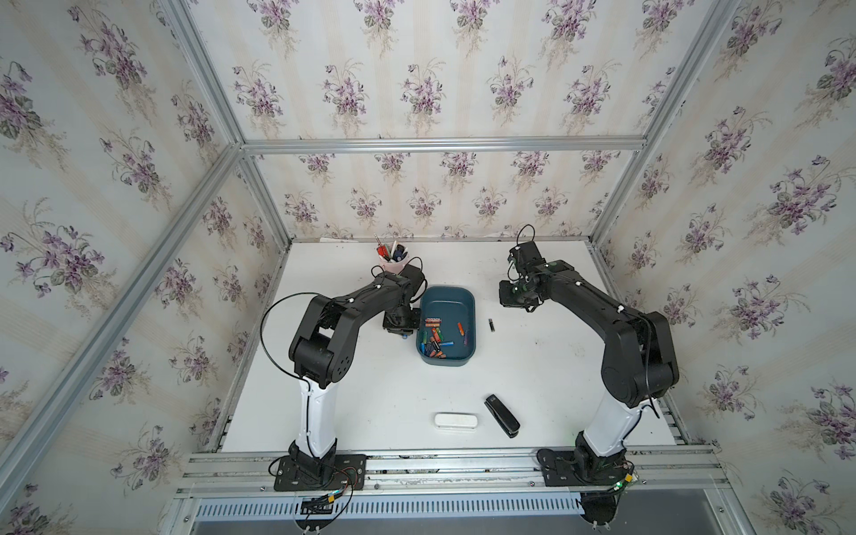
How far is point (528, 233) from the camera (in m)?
1.269
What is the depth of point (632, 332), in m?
0.486
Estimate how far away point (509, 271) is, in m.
0.842
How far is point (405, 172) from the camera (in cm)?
106.8
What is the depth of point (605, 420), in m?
0.592
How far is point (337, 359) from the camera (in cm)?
52.8
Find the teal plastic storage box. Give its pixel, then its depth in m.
(458, 325), 0.987 m
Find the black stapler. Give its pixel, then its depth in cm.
(502, 416), 79.3 cm
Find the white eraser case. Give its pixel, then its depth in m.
(458, 421), 0.790 m
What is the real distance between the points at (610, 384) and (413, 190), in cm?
82.9
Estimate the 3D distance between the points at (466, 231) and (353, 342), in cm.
79.4
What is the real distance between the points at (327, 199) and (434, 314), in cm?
54.6
